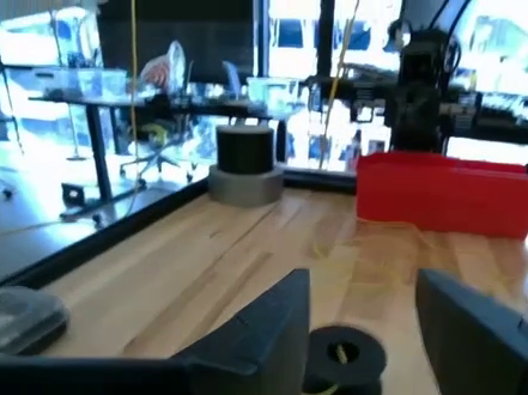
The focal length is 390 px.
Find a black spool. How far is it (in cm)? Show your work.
Position in the image: (244, 141)
Edge pixels: (217, 149), (273, 149)
Size in the image = 273 − 217 = 56 px
Real size ≈ 9.9 cm
Distance from the camera = focal length × real size ÷ size in the image = 390 × 9.9 ÷ 56 = 68.9 cm
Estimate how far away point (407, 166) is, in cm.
60.8
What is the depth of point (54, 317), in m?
0.331
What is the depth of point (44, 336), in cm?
32.2
